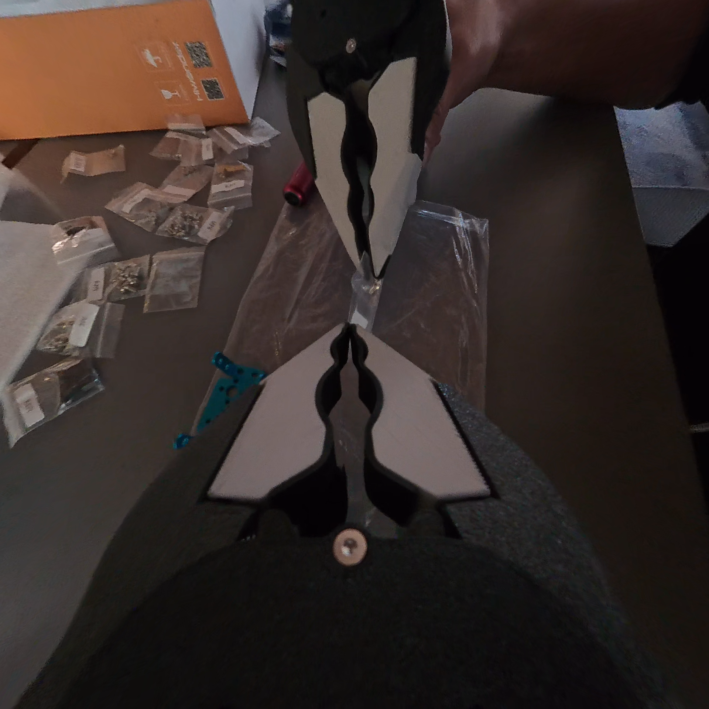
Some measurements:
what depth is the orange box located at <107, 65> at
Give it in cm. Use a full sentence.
The orange box located at <107, 65> has a depth from the camera of 26.1 centimetres.
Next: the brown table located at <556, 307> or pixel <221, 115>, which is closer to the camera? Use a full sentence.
Between the brown table located at <556, 307> and pixel <221, 115>, the lens is nearest to the brown table located at <556, 307>.
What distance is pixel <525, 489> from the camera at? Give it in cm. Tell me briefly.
Pixel <525, 489> sits 6.5 centimetres from the camera.
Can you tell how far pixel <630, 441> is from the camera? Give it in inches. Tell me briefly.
The distance between the lens and pixel <630, 441> is 6.8 inches.
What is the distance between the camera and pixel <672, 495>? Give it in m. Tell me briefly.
The camera sees pixel <672, 495> at a depth of 0.161 metres.
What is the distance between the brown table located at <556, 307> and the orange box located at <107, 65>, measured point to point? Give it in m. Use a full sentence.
The estimated distance from the orange box located at <107, 65> to the brown table located at <556, 307> is 0.424 metres.
